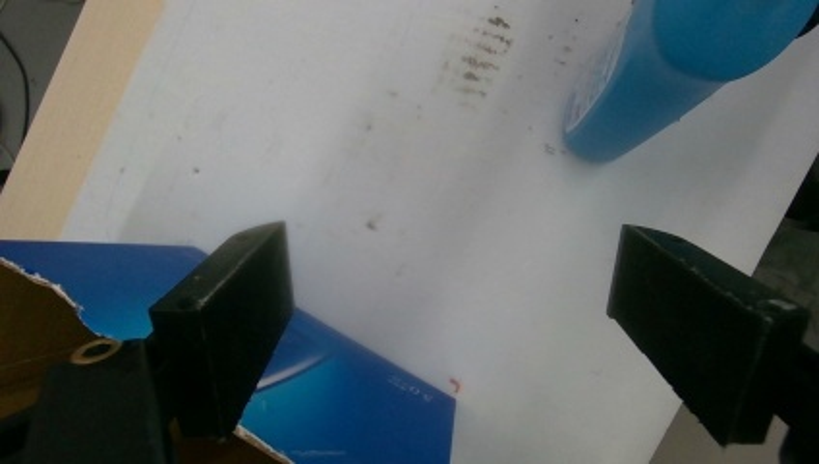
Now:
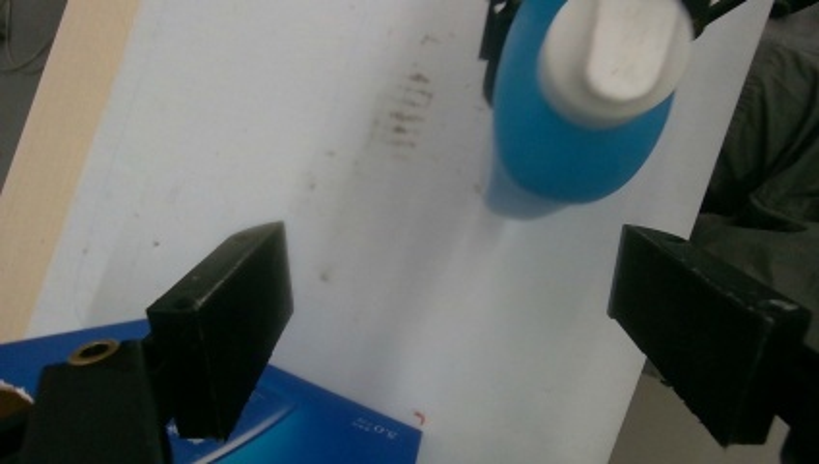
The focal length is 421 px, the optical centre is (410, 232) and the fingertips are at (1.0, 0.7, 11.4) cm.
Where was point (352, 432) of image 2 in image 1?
[387, 388]
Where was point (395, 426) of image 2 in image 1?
[430, 390]
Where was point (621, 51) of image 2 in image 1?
out of view
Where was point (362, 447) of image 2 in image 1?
[396, 405]
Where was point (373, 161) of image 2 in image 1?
[438, 107]
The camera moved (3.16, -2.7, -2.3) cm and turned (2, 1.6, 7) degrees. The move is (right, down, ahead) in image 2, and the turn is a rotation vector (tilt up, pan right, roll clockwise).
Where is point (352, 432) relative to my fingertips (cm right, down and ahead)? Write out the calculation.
In image 1: (387, 388)
Lens distortion: small
Corrected for the turn = (387, 388) rotated by (-2, -1.6, -7) degrees = (395, 408)
Shift in x = 395 - 352 = 43 px
Pixels from centre = 395 - 410 = -15 px
Depth = (focal length * move right - pixels from centre * move ahead) / shift = (421 * 3.16 - (-15) * (-2.3)) / 43 = (1330.36 - 34.5) / 43 = 1295.86 / 43 = 30.1 cm
Right of the camera = (x - centre x) * depth / focal length = (352 - 410) * 30.1 / 421 = -4.1 cm
Down from the camera = (y - centre y) * depth / focal length = (432 - 232) * 30.1 / 421 = 14.3 cm
From the fingertips = (right, down, depth) - fingertips = (-4.1, 14.3, 30.1) - (1.0, 0.7, 11.4) = (-5.1, 13.6, 18.7) cm
Between the fingers? no
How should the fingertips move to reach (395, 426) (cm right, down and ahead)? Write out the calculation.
In image 1: (430, 390)
Lens distortion: small
Corrected for the turn = (430, 390) rotated by (-2, -1.6, -7) degrees = (439, 404)
Shift in x = 439 - 395 = 44 px
Pixels from centre = 439 - 410 = 29 px
Depth = (focal length * move right - pixels from centre * move ahead) / shift = (421 * 3.16 - 29 * (-2.3)) / 44 = (1330.36 - (-66.7)) / 44 = 1397.06 / 44 = 31.8 cm
Right of the camera = (x - centre x) * depth / focal length = (395 - 410) * 31.8 / 421 = -1.1 cm
Down from the camera = (y - centre y) * depth / focal length = (426 - 232) * 31.8 / 421 = 14.7 cm
From the fingertips = (right, down, depth) - fingertips = (-1.1, 14.7, 31.8) - (1.0, 0.7, 11.4) = (-2.1, 14.0, 20.4) cm
Between the fingers? no
